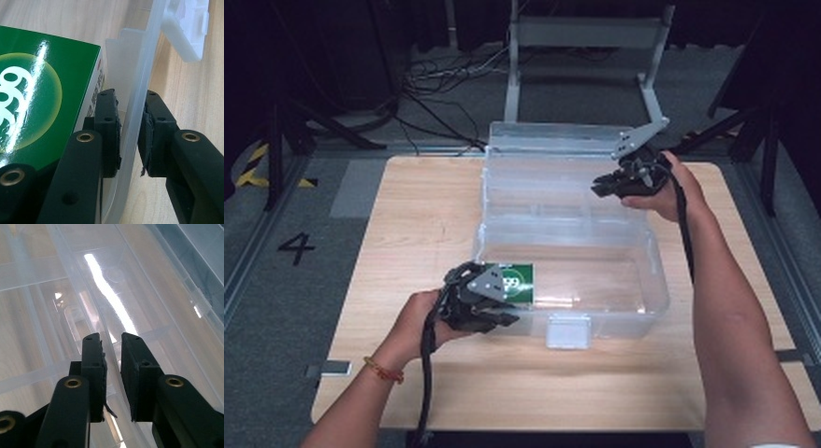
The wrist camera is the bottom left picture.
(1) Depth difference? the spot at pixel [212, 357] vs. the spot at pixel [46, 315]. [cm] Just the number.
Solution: 4.8
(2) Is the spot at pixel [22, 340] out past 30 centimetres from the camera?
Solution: no
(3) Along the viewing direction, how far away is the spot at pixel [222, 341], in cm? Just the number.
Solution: 32.2
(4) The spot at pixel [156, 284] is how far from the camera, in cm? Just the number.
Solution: 33.0
